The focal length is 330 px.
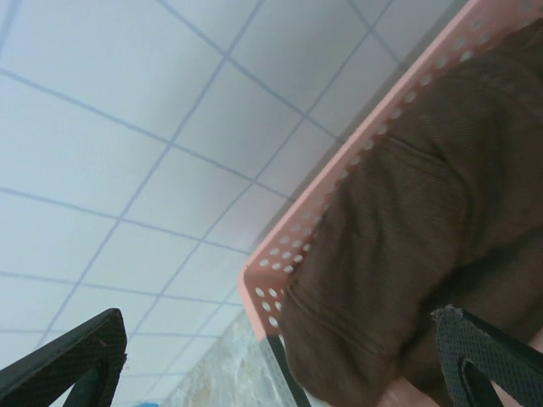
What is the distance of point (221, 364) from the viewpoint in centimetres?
40.2

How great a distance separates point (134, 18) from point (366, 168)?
6.30 inches

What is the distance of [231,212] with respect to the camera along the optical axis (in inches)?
11.72

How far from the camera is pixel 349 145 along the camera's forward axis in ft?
0.85

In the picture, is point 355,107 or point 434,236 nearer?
point 434,236

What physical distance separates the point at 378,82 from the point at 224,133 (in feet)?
0.46

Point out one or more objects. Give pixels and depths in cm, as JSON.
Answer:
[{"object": "pants", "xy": [424, 212], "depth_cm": 18.5}]

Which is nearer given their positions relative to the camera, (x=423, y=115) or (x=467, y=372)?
(x=467, y=372)

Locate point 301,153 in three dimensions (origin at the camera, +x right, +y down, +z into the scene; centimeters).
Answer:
(2.3, -4.5, 29.2)

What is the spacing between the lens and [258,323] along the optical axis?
270 mm

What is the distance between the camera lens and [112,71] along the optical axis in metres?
0.19

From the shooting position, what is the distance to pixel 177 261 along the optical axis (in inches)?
12.05

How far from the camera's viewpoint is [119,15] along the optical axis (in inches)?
6.92

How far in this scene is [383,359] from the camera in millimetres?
197

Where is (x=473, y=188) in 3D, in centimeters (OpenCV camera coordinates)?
(10.7, -0.9, 17.8)

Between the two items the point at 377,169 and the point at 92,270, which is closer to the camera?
the point at 377,169

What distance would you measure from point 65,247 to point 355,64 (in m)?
0.26

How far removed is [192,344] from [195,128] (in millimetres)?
283
